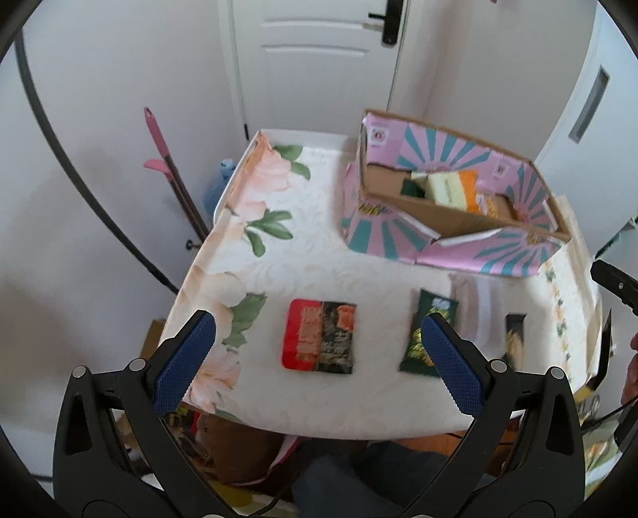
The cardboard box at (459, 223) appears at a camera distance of 22 cm.
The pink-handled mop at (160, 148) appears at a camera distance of 39 cm.
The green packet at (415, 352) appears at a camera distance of 22 cm.
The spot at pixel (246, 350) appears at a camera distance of 23 cm.
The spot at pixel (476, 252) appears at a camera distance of 26 cm.
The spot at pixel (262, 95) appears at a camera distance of 106 cm.
